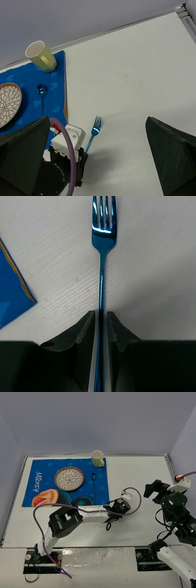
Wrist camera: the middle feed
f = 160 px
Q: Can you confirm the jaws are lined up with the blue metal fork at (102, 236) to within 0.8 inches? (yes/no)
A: No.
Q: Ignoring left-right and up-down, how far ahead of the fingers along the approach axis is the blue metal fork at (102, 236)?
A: About 5.0 centimetres.
